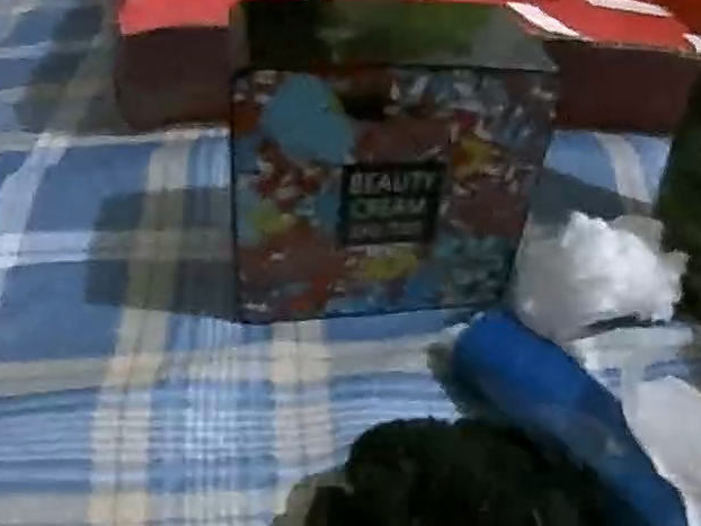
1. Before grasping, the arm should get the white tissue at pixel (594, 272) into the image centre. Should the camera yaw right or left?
right
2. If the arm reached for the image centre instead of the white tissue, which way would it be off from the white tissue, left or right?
left
